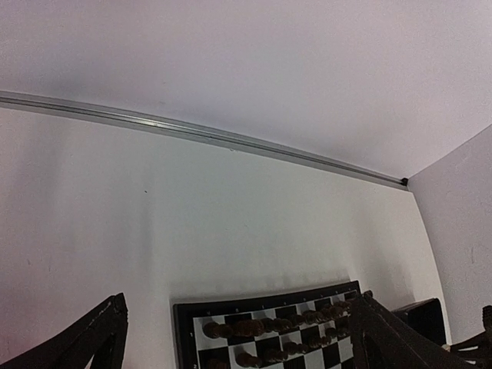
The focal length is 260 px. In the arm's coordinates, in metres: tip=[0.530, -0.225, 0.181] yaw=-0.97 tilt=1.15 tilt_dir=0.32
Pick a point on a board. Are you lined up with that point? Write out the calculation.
Board: pixel (197, 349)
Spot straight below the gripper: (145, 326)
Gap right in the image ~ 0.047 m
Gap up in the image ~ -0.018 m
Image right, in the arm's axes = (cos(yaw), sin(yaw)) = (cos(-0.97), sin(-0.97)) = (0.565, -0.825)
Image up, in the arm's axes = (-sin(yaw), cos(yaw)) = (0.825, 0.565)
Move = gap right * image right + gap up * image up = 0.047 * (0.565, -0.825) + (-0.018) * (0.825, 0.565) = (0.012, -0.049) m
New position = tip + move = (0.530, -0.225) + (0.012, -0.049) = (0.542, -0.274) m
Distance to move = sqrt(0.012**2 + (-0.049)**2) = 0.050 m
Lined up (within 0.02 m)? 0.050 >= 0.02, so no
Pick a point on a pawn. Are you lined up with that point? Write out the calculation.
Pawn: pixel (243, 359)
Spot straight below the gripper: (145, 326)
Gap right in the image ~ 0.094 m
Gap up in the image ~ -0.028 m
Image right, in the arm's axes = (cos(yaw), sin(yaw)) = (cos(-0.97), sin(-0.97)) = (0.565, -0.825)
Image up, in the arm's axes = (-sin(yaw), cos(yaw)) = (0.825, 0.565)
Move = gap right * image right + gap up * image up = 0.094 * (0.565, -0.825) + (-0.028) * (0.825, 0.565) = (0.030, -0.093) m
New position = tip + move = (0.530, -0.225) + (0.030, -0.093) = (0.560, -0.318) m
Distance to move = sqrt(0.030**2 + (-0.093)**2) = 0.098 m
Lined up (within 0.02 m)? 0.098 >= 0.02, so no
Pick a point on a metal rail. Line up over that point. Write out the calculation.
Metal rail: pixel (272, 147)
Spot straight below the gripper: (145, 326)
Gap right in the image ~ 0.163 m
Gap up in the image ~ 0.291 m
Image right, in the arm's axes = (cos(yaw), sin(yaw)) = (cos(-0.97), sin(-0.97)) = (0.565, -0.825)
Image up, in the arm's axes = (-sin(yaw), cos(yaw)) = (0.825, 0.565)
Move = gap right * image right + gap up * image up = 0.163 * (0.565, -0.825) + 0.291 * (0.825, 0.565) = (0.332, 0.030) m
New position = tip + move = (0.530, -0.225) + (0.332, 0.030) = (0.862, -0.195) m
Distance to move = sqrt(0.332**2 + 0.030**2) = 0.333 m
Lined up to begin with (within 0.02 m)? 0.333 >= 0.02, so no
